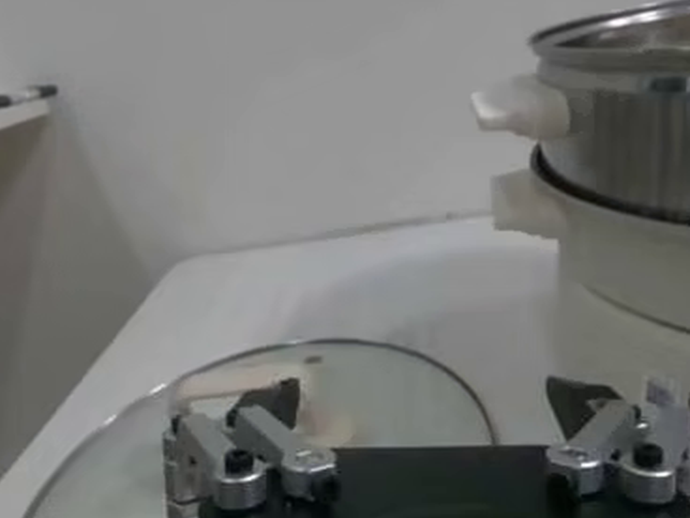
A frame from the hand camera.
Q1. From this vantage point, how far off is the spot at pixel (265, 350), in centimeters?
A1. 51.4 cm.

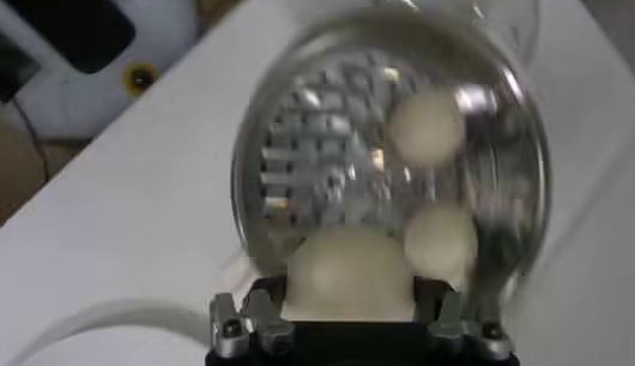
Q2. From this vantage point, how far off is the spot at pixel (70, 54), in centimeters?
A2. 92.2 cm.

